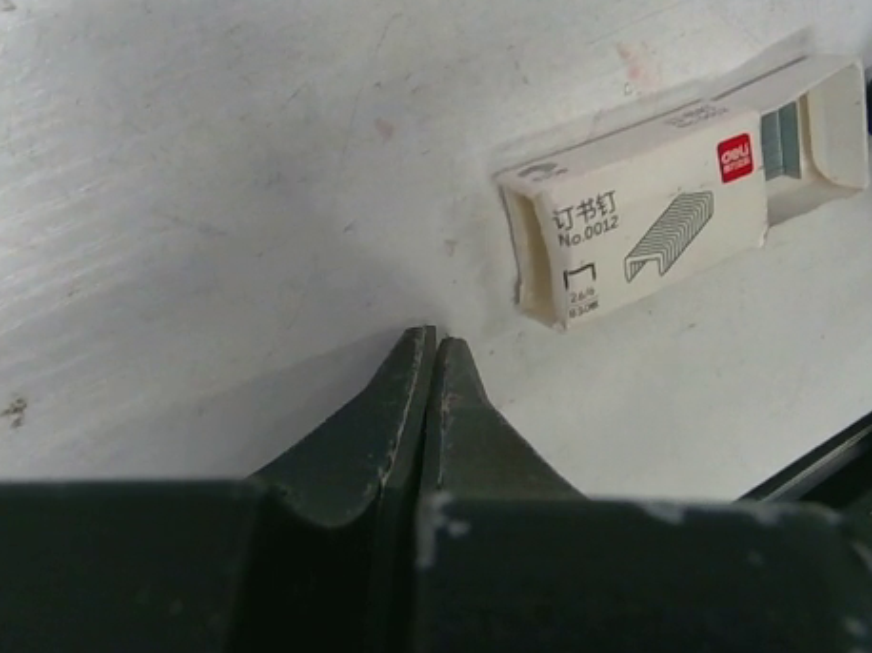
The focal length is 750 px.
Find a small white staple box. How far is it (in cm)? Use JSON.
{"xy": [623, 214], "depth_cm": 14.0}
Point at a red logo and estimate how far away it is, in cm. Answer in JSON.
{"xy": [733, 151], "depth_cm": 14.7}
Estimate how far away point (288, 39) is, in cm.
12.5
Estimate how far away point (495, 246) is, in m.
0.152
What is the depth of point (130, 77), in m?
0.117
